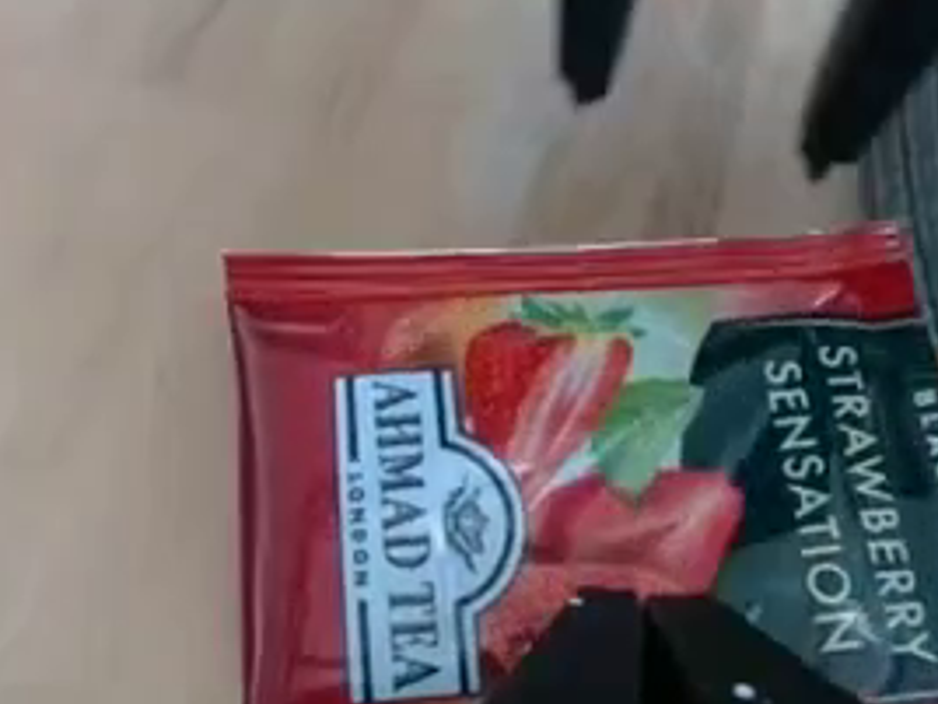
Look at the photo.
1. To get to the logo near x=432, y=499 in this view, which way must the red strawberry tea sachet slide, left or right?
Options: right | left
left
2. Does the logo span less than 4 cm in width?
Options: No | Yes
Yes
